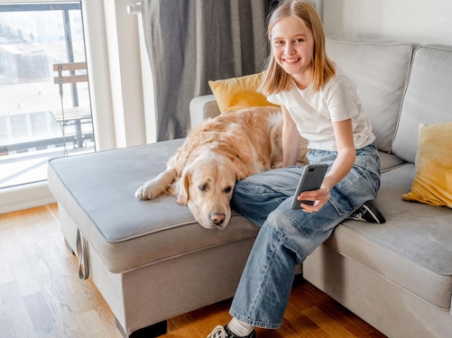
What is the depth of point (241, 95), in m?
2.730
